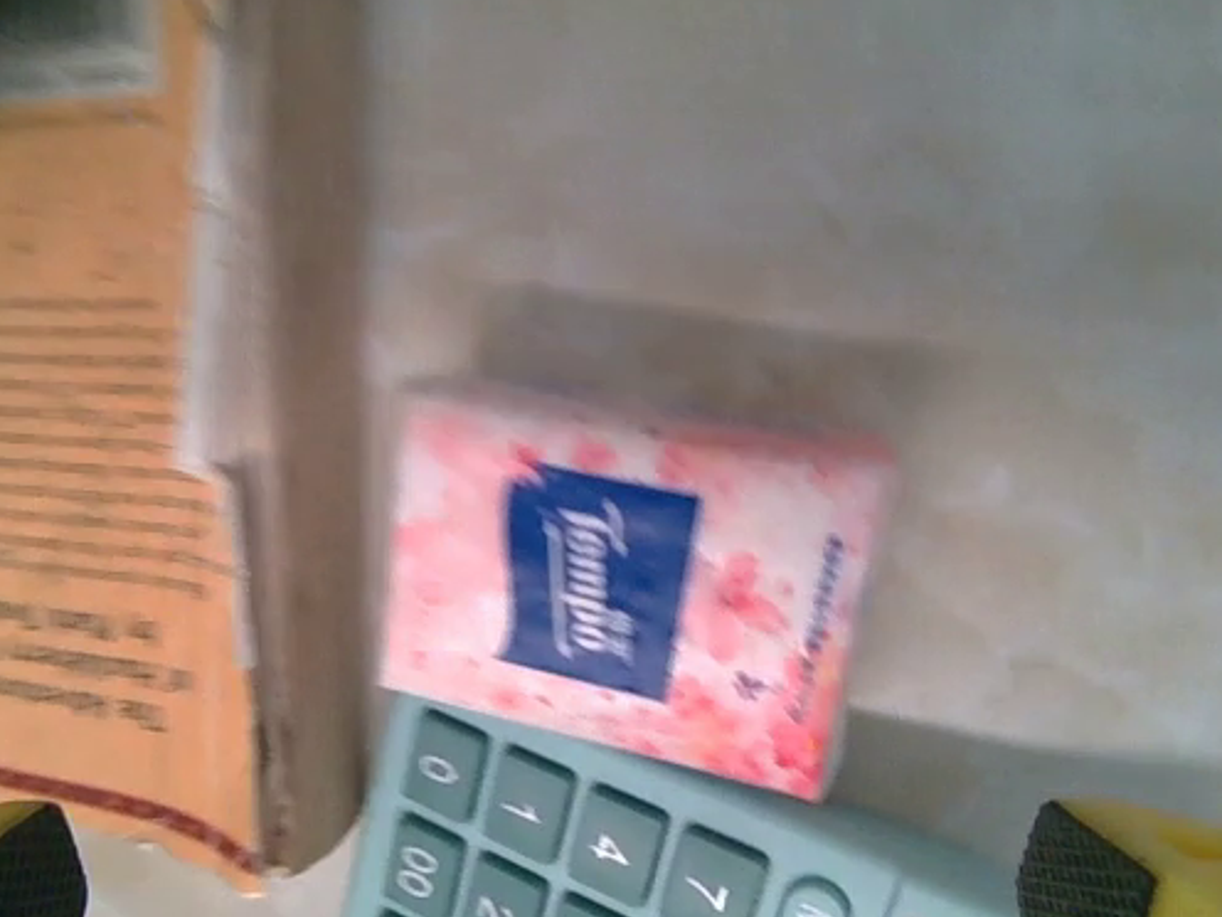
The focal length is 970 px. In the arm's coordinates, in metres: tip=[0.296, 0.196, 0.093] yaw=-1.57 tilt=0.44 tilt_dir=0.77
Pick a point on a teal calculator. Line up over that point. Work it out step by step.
Teal calculator: at (597, 915)
Where the gripper would land: (667, 666)
Offset right in the image ≈ -0.014 m
Offset up in the image ≈ -0.050 m
Image right, in the arm's axes = (cos(yaw), sin(yaw)) = (cos(-1.57), sin(-1.57)) = (0.001, -1.000)
Image up, in the arm's axes = (-sin(yaw), cos(yaw)) = (1.000, 0.001)
Move = offset right × image right + offset up × image up = -0.014 × (0.001, -1.000) + (-0.050) × (1.000, 0.001) = (-0.050, 0.014) m
New position = tip + move = (0.296, 0.196) + (-0.050, 0.014) = (0.246, 0.210) m
Distance to move = √((-0.050)² + 0.014²) = 0.052 m
Already lined up (within 0.02 m)? 0.052 ≥ 0.02, so no
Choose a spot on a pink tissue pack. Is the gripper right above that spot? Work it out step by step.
Pink tissue pack: at (634, 585)
Where the gripper would land: (667, 666)
Offset right in the image ≈ -0.005 m
Offset up in the image ≈ 0.013 m
Image right, in the arm's axes = (cos(yaw), sin(yaw)) = (cos(-1.57), sin(-1.57)) = (0.001, -1.000)
Image up, in the arm's axes = (-sin(yaw), cos(yaw)) = (1.000, 0.001)
Move = offset right × image right + offset up × image up = -0.005 × (0.001, -1.000) + 0.013 × (1.000, 0.001) = (0.013, 0.005) m
New position = tip + move = (0.296, 0.196) + (0.013, 0.005) = (0.309, 0.201) m
Distance to move = √(0.013² + 0.005²) = 0.014 m
Lined up (within 0.02 m)? 0.014 < 0.02, so yes
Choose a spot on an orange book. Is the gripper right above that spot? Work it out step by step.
Orange book: at (33, 447)
Where the gripper would land: (667, 666)
Offset right in the image ≈ -0.121 m
Offset up in the image ≈ 0.030 m
Image right, in the arm's axes = (cos(yaw), sin(yaw)) = (cos(-1.57), sin(-1.57)) = (0.001, -1.000)
Image up, in the arm's axes = (-sin(yaw), cos(yaw)) = (1.000, 0.001)
Move = offset right × image right + offset up × image up = -0.121 × (0.001, -1.000) + 0.030 × (1.000, 0.001) = (0.030, 0.121) m
New position = tip + move = (0.296, 0.196) + (0.030, 0.121) = (0.326, 0.317) m
Distance to move = √(0.030² + 0.121²) = 0.125 m
Lined up (within 0.02 m)? 0.125 ≥ 0.02, so no
